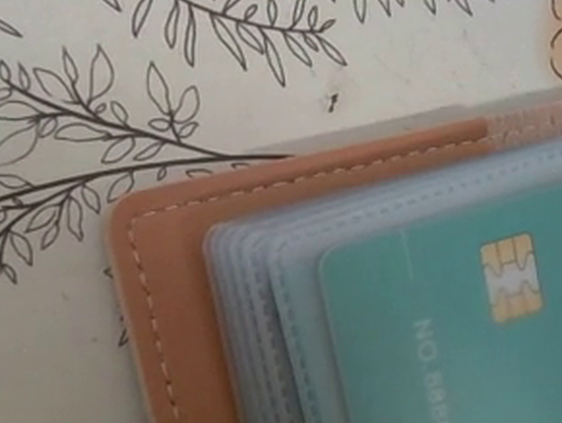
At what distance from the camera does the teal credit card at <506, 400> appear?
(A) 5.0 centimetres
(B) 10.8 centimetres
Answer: B
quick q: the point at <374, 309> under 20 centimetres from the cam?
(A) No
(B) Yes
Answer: B
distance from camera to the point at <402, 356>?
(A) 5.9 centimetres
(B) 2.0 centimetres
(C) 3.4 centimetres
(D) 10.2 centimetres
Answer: D
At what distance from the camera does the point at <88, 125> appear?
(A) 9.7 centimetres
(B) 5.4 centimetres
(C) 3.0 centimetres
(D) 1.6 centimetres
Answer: A
